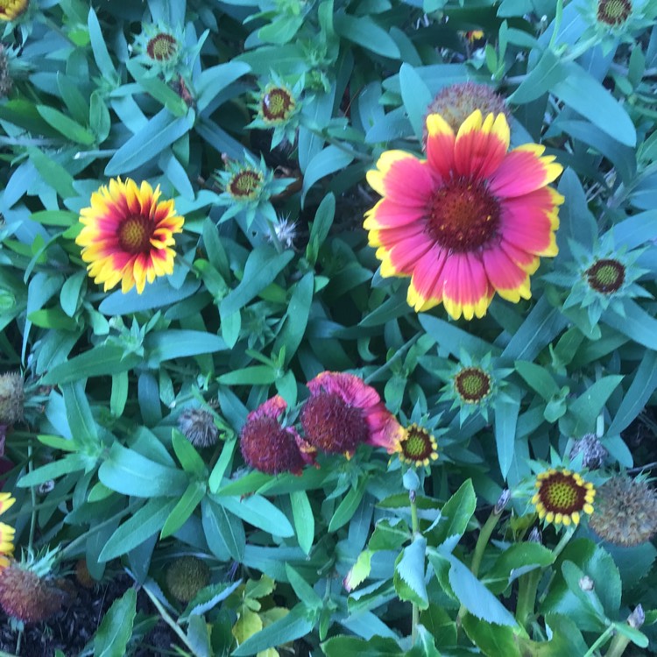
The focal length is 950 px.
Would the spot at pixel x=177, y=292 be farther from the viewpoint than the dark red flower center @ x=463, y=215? yes
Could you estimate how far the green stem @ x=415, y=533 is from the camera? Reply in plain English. Relative to the camera, the green stem @ x=415, y=533 sits at a depth of 353 mm.
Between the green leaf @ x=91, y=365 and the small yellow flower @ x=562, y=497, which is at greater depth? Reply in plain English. Measured from the camera, the farther of the green leaf @ x=91, y=365 and the small yellow flower @ x=562, y=497 is the green leaf.
